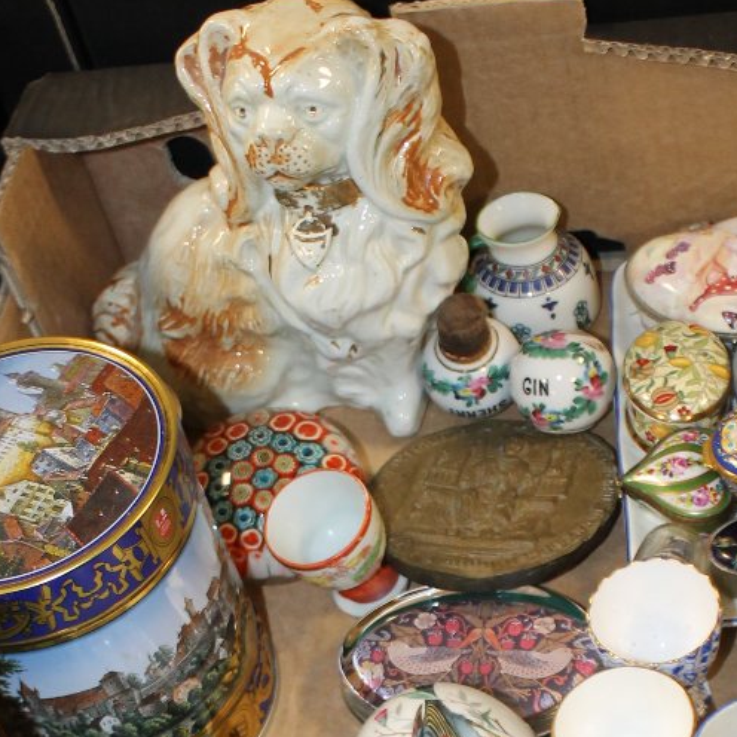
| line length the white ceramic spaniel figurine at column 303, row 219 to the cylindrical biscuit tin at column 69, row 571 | 20 cm |
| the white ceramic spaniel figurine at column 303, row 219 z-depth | 94 cm |
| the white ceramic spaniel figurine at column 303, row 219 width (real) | 12 cm |
